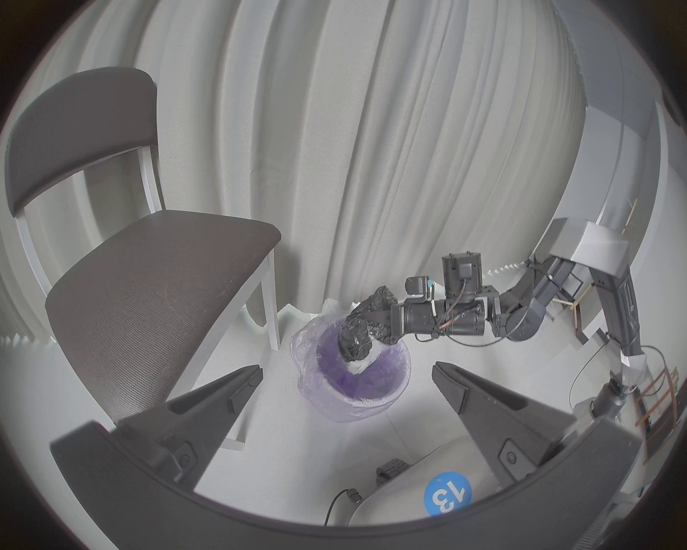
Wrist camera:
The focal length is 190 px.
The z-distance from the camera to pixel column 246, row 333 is 61.0cm.
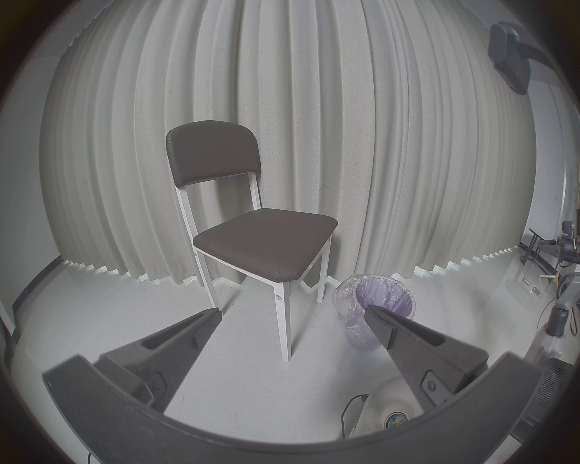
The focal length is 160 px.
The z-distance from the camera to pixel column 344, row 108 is 54.0cm.
